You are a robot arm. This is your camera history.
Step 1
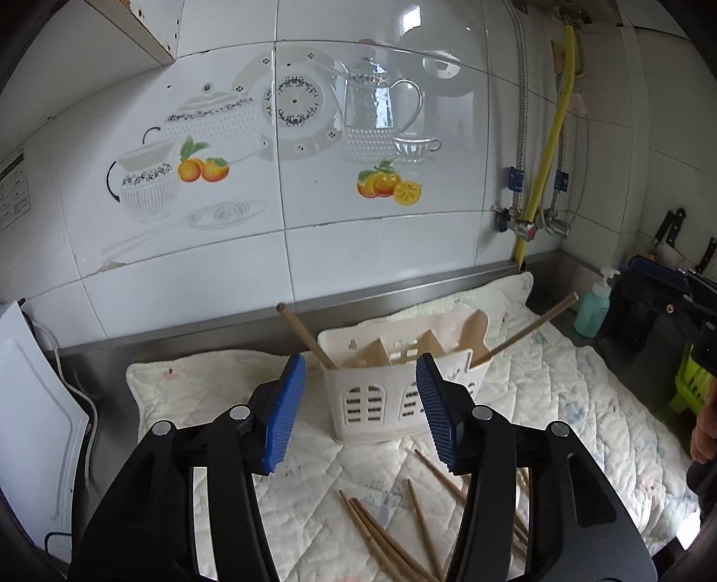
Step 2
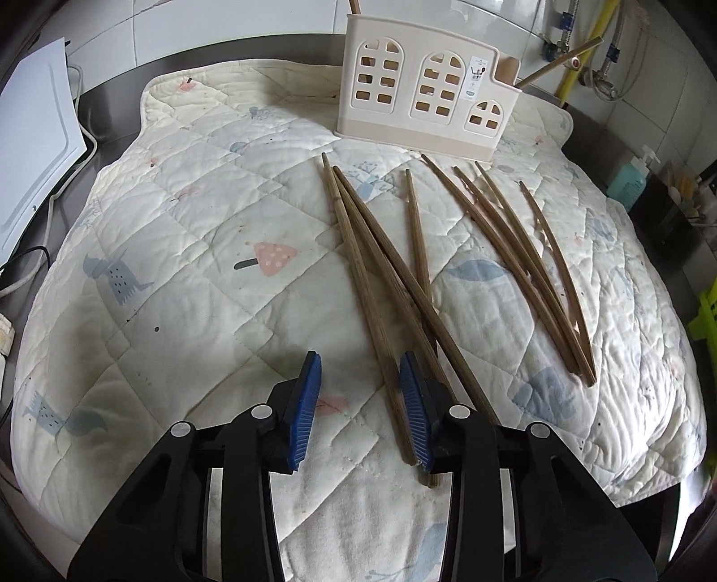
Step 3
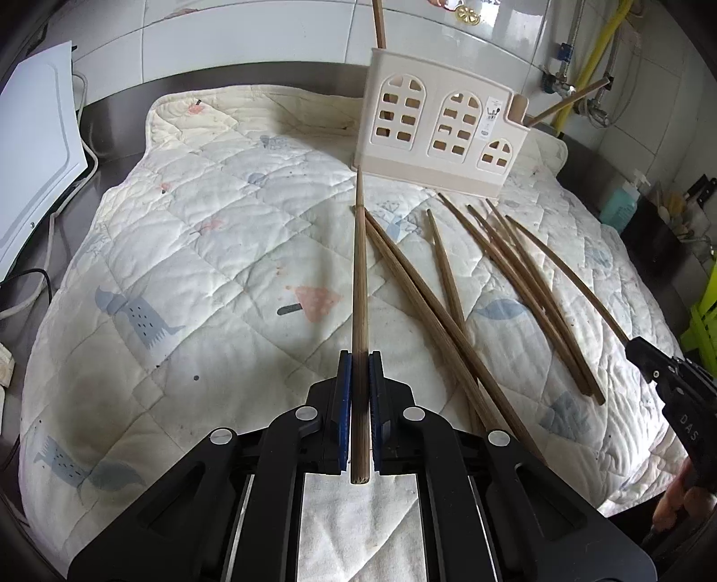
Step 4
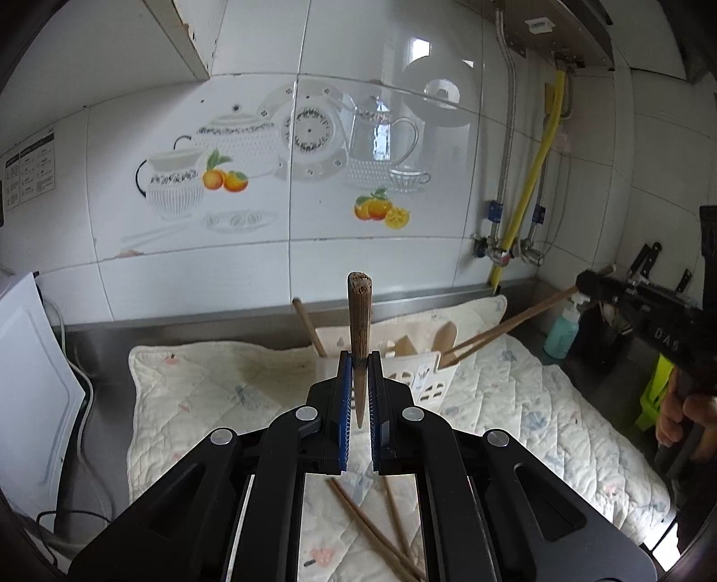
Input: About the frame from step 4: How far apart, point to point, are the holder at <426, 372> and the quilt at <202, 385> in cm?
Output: 35.2 cm
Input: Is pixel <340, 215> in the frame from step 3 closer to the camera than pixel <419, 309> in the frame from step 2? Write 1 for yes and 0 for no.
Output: 0
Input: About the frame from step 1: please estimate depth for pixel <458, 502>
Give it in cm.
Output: 22.7 cm
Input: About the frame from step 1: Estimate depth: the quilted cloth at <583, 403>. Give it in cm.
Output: 30.9 cm
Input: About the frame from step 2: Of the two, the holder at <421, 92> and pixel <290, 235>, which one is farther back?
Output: the holder at <421, 92>
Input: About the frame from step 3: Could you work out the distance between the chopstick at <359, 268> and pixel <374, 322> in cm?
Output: 3.4 cm
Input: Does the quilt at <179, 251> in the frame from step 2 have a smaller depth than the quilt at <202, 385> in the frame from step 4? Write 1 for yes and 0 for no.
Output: 1
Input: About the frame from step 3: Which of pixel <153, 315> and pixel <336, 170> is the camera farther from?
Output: pixel <336, 170>
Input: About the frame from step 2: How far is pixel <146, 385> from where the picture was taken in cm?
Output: 10.5 cm
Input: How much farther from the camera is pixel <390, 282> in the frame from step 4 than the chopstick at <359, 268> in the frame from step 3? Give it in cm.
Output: 33.5 cm
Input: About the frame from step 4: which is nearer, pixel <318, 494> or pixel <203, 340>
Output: pixel <318, 494>
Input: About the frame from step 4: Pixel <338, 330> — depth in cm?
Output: 34.8 cm
